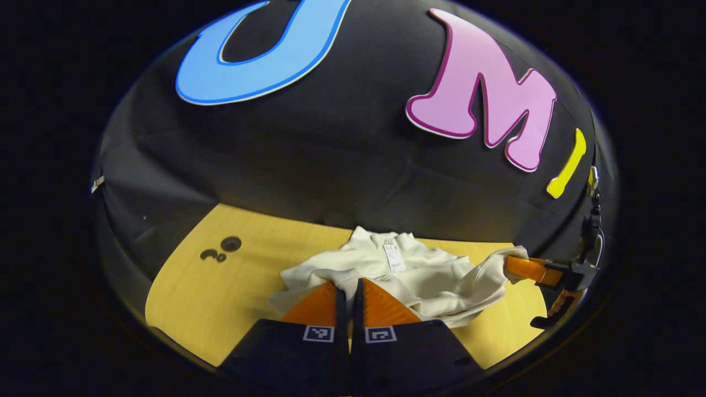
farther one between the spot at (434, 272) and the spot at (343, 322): spot at (434, 272)
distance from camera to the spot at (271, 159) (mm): 283
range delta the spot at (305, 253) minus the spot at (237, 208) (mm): -59
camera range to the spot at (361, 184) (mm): 324
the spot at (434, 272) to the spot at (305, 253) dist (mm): 297
